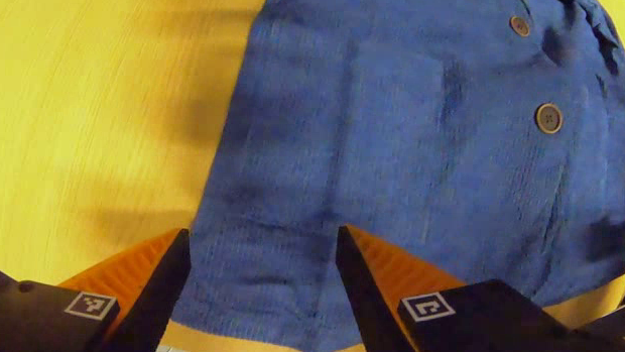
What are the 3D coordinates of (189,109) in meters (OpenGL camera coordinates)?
(-0.094, 0.056, -0.227)

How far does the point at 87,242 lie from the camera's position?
21.2 cm

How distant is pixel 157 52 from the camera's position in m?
0.22

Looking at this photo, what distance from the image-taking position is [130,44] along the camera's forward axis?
218 mm

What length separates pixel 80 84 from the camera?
0.21m

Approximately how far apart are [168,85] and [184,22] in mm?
67

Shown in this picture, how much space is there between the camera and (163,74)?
22.4cm

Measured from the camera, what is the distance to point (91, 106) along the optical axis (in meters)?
0.21

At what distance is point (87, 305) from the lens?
73mm

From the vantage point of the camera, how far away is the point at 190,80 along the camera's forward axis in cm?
22.8

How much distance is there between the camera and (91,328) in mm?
63

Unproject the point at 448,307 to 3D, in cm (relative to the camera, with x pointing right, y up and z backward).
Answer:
(4.3, -4.8, -8.7)

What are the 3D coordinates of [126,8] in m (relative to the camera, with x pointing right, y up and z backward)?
(-0.166, 0.168, -0.218)
